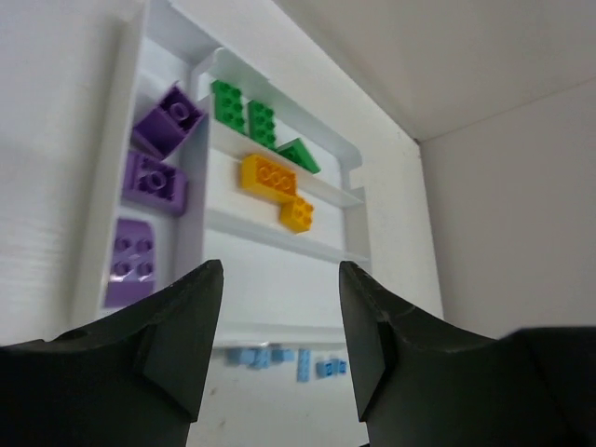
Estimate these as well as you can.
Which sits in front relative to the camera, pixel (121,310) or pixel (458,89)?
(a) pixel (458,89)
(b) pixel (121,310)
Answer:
b
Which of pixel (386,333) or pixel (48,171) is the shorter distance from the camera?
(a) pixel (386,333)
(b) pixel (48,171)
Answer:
a
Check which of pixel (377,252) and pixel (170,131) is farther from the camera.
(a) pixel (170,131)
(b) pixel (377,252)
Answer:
b
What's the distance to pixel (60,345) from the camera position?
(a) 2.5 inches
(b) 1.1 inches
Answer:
a
